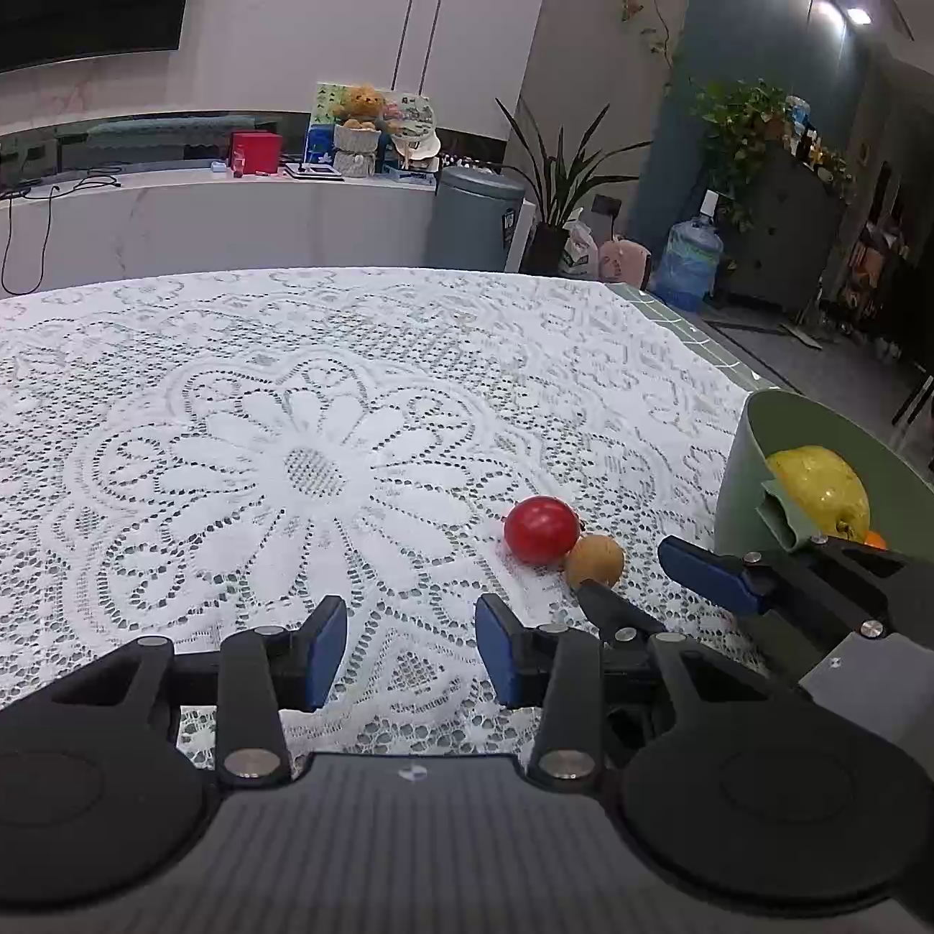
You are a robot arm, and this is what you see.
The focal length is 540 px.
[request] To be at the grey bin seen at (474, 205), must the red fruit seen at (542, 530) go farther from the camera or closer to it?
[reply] farther
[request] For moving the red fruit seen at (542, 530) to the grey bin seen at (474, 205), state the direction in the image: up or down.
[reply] up
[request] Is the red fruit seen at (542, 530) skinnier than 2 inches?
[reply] Yes.
